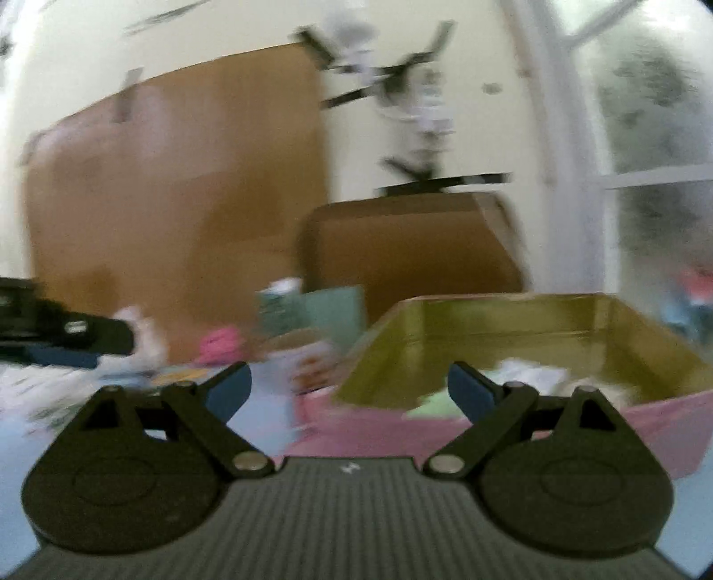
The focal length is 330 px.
Could you estimate how much farther the point at (301, 62) is from the camera than the point at (108, 351)? -> about 34.1 centimeters
Is the point at (447, 302) less than 30 centimeters out from the lens? Yes or no? -> no
Distance of the point at (300, 67) from the lens? -> about 47.0 centimeters
What's the camera depth reading for the point at (624, 249)? -> about 40.9 centimeters
I'd like the distance from the camera to the point at (304, 102). -> about 47.8 centimeters
Along the viewing direction, how far away is the point at (307, 159)? -> about 49.6 centimeters
